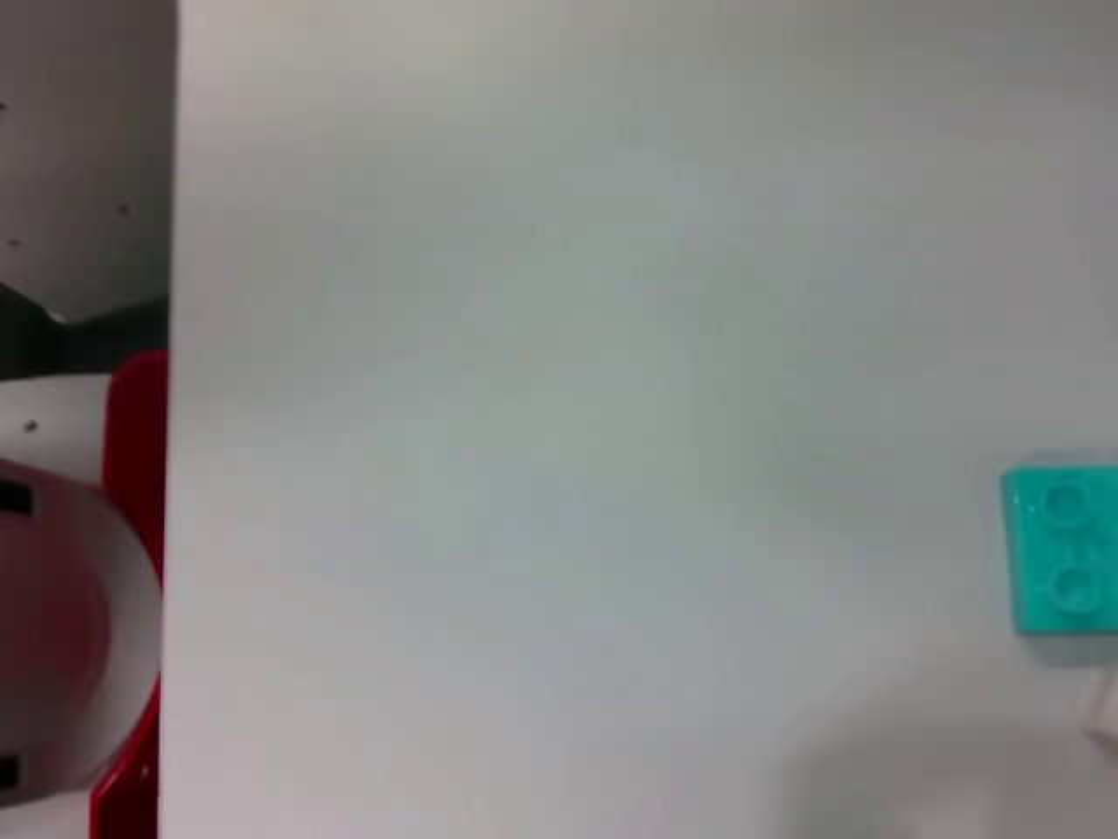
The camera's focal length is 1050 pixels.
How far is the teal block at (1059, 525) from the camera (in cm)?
19.5
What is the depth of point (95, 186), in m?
0.869
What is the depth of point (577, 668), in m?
0.216
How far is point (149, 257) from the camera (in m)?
0.986
